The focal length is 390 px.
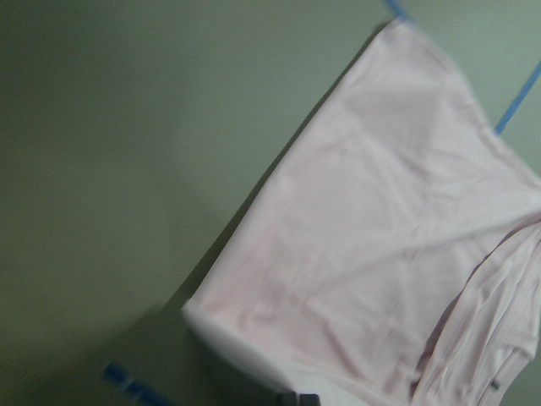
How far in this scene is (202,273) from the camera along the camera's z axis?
1.063 feet

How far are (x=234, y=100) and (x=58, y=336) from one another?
0.749 feet

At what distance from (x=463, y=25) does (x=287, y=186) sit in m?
0.257

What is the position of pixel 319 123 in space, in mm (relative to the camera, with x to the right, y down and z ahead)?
(44, -74, 356)

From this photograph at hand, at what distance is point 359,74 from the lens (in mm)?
367

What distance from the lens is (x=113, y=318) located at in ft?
0.995

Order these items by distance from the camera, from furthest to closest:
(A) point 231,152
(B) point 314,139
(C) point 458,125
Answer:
(C) point 458,125, (B) point 314,139, (A) point 231,152

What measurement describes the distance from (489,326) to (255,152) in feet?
1.060

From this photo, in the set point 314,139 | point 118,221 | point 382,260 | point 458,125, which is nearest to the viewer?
point 118,221

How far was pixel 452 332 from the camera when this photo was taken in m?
0.411

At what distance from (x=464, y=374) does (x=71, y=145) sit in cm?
44.1

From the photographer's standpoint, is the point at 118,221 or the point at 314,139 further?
the point at 314,139

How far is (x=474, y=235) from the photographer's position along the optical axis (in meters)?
0.414

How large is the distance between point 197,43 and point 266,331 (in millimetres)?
246

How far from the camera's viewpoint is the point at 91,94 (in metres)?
0.296

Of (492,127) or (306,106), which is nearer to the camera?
(306,106)

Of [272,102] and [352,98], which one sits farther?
[352,98]

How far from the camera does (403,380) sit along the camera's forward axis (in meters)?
0.387

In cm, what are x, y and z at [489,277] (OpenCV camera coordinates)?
(23.8, 7.9, 42.6)

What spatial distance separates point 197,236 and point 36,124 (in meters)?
0.143

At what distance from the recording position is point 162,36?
310 millimetres

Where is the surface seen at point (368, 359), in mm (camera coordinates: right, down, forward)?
(93, 145, 371)

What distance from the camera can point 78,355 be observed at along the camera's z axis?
0.295 meters
